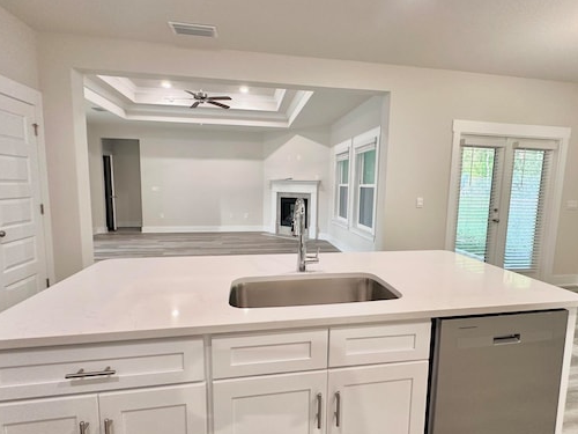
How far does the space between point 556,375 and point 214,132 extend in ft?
25.4

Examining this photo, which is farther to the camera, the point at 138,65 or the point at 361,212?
the point at 361,212

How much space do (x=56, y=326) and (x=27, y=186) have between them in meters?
2.47

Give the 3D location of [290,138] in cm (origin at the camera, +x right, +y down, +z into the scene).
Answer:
(6, -189, 760)

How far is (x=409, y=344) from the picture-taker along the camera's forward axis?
122 cm

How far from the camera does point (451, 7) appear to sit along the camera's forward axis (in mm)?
2368

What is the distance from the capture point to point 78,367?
1.04m

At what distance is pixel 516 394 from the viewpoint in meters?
1.30

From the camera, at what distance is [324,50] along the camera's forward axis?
3.22 meters

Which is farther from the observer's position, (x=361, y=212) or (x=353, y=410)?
(x=361, y=212)

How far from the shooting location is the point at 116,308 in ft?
3.94

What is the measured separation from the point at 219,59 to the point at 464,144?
3.00m

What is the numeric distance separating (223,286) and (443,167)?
10.8ft

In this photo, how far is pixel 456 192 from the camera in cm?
380

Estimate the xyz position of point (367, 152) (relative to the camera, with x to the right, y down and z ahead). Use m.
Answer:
(1.33, -1.09, 5.26)

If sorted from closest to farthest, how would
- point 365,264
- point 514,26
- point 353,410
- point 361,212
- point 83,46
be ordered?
point 353,410 < point 365,264 < point 514,26 < point 83,46 < point 361,212

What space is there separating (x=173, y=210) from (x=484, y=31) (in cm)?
714

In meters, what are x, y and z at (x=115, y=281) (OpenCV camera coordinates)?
(-0.80, 0.30, 1.50)

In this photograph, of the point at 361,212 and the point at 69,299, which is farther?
the point at 361,212

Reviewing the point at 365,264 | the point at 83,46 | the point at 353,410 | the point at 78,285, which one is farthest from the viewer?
the point at 83,46

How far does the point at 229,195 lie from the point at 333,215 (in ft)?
9.15

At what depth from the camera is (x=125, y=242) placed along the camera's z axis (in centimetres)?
677

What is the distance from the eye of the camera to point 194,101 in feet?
20.3
